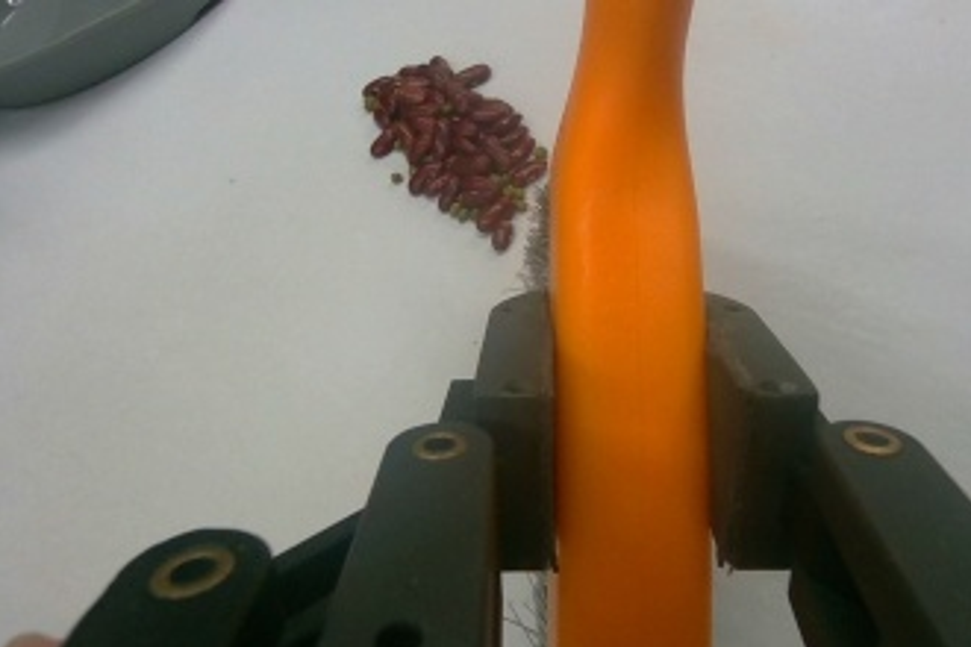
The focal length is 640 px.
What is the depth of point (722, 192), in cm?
21.9
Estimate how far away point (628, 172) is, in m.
0.075
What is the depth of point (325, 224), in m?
0.254
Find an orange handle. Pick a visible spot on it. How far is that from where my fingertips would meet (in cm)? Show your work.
Where the fingertips would meet: pixel (620, 389), depth ≈ 11.2 cm
Orange handle: pixel (628, 295), depth ≈ 7.5 cm
Ahead = object depth - fingertip depth = 7.5 - 11.2 = -3.7 cm
Right of the fingertips ≈ -0.2 cm
Down from the fingertips ≈ -1.3 cm
Total distance = sqrt(ahead^2 + right^2 + down^2) = sqrt((-3.7)^2 + (-0.2)^2 + (-1.3)^2) = 3.9 cm
